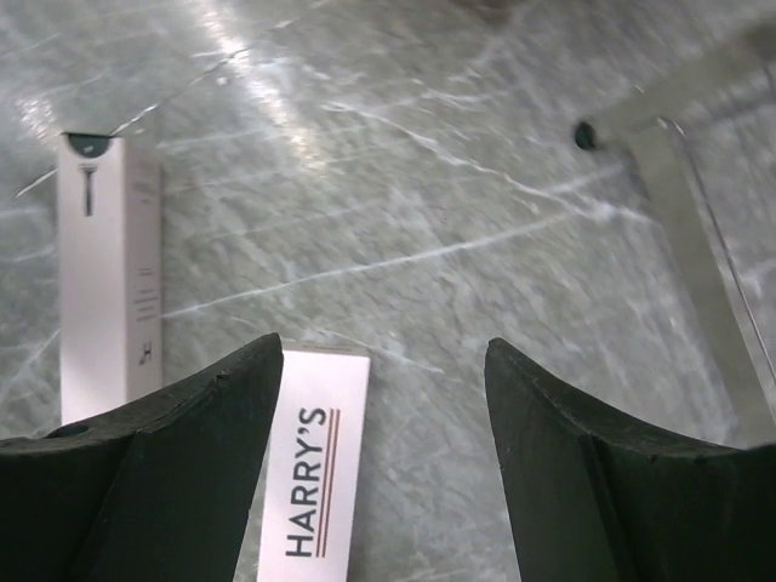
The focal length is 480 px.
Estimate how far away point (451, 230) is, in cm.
33.6
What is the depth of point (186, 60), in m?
0.306
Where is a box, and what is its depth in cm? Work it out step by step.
Pixel: (109, 176)
Opposite edges: (60, 278), (159, 277)
Span in pixels = sqrt((159 - 60)^2 + (278 - 277)^2) = 99 px
True span: about 5.5 cm
Distance from the camera = focal length * true span / span in pixels = 480 * 5.5 / 99 = 26.7 cm
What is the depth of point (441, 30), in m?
0.328
